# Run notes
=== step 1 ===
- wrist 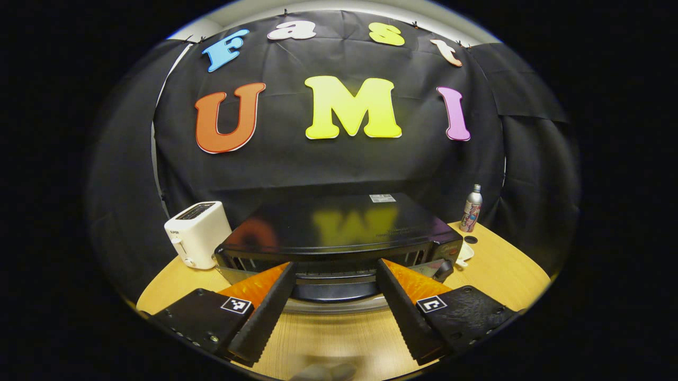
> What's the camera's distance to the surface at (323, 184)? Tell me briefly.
Roughly 54.1 centimeters.
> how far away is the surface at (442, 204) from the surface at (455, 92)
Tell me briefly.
It comes to 60.0 centimeters.
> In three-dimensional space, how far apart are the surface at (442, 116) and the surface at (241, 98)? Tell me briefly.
It's about 77.4 centimeters.
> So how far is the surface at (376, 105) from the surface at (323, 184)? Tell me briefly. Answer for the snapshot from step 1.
I get 36.5 centimeters.
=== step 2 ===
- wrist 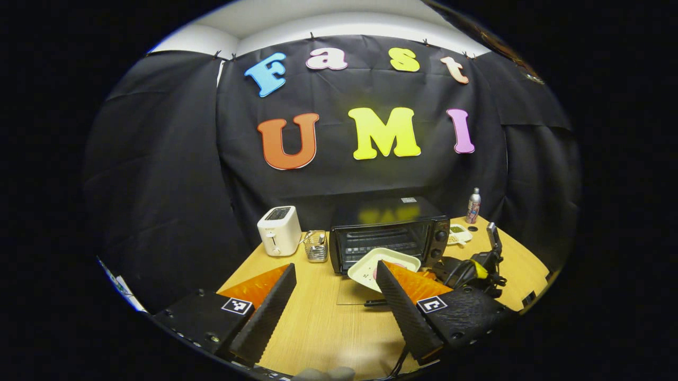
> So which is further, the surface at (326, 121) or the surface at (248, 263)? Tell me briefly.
My answer is the surface at (326, 121).
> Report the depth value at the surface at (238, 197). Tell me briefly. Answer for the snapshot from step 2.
Around 77.1 centimeters.
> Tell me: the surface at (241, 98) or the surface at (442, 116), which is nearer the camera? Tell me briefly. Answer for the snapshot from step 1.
The surface at (241, 98) is closer to the camera.
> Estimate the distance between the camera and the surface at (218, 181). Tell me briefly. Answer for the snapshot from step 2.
About 65.7 centimeters.
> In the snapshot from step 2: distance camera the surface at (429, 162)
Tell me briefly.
Around 73.7 centimeters.
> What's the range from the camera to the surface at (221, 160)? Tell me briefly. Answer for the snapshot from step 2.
Estimated at 69.2 centimeters.
